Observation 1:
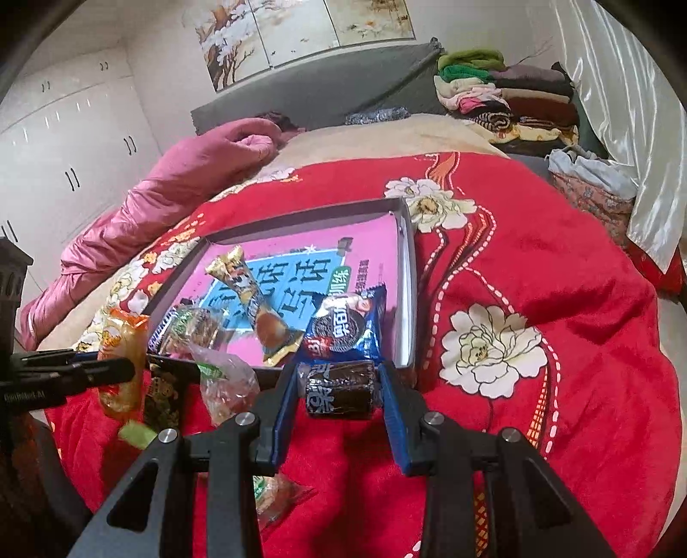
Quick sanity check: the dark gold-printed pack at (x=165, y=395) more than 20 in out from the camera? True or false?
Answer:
false
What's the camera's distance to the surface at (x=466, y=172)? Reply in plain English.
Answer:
I'd estimate 15.8 in.
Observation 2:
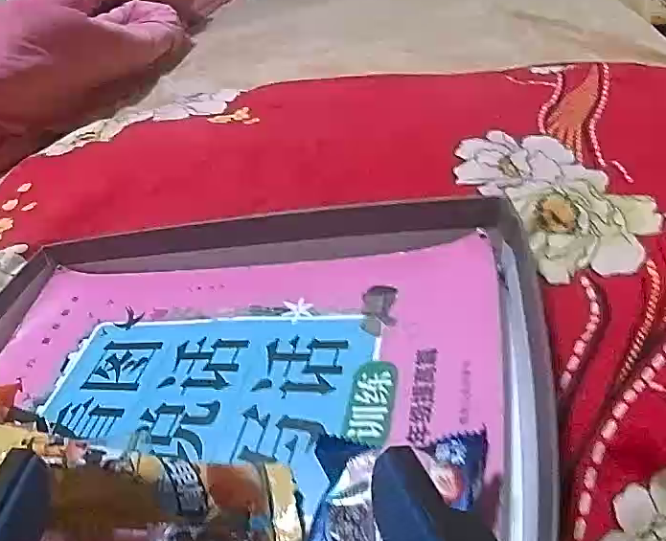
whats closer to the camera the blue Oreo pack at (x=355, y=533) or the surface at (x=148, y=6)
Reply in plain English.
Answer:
The blue Oreo pack at (x=355, y=533) is the nearer one.
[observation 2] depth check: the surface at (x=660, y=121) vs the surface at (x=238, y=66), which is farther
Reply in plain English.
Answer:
Farther: the surface at (x=238, y=66)
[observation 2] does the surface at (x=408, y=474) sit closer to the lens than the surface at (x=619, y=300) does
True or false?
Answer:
true
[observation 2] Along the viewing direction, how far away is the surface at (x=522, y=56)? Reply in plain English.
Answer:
The camera is 25.6 in from the surface at (x=522, y=56).
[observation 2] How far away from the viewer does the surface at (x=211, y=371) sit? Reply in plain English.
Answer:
Roughly 10.7 in from the viewpoint.
